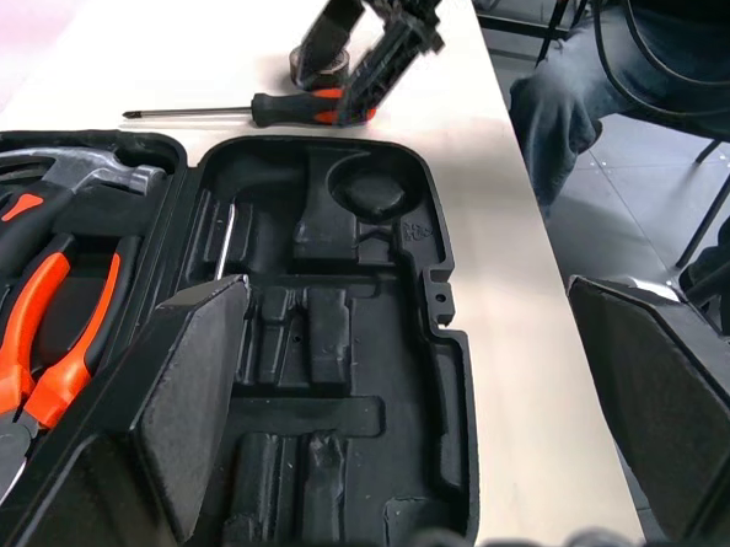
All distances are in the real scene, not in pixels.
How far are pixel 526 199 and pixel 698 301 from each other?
0.365 meters

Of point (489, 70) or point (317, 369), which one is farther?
point (489, 70)

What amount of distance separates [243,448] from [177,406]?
0.139 metres

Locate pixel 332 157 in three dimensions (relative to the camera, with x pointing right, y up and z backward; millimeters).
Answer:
(-20, 71, -297)

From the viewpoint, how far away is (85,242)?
0.827ft

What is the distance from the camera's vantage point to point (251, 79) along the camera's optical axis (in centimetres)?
36.4

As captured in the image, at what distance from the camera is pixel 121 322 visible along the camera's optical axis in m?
0.214

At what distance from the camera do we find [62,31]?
0.396m

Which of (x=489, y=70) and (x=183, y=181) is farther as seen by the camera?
(x=489, y=70)

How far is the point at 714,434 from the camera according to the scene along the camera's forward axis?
0.061m

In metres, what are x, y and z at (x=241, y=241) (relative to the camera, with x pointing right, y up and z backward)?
(-0.066, 0.017, -0.258)

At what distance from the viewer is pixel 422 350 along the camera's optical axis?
228 millimetres

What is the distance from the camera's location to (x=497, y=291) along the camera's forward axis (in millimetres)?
269

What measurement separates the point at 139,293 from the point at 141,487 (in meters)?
0.180

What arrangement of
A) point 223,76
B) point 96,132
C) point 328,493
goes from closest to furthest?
point 328,493, point 96,132, point 223,76

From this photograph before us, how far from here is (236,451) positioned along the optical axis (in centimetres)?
19.6

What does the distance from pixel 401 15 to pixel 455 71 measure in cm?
12.8

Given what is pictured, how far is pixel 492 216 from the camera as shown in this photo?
305mm

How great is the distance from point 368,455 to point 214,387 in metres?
0.134

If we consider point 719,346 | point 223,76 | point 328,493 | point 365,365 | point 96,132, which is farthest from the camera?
point 223,76

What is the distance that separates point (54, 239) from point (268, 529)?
0.177 metres

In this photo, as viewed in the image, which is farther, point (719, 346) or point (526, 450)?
point (526, 450)

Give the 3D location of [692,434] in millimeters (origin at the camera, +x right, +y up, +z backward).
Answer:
(44, -22, -65)
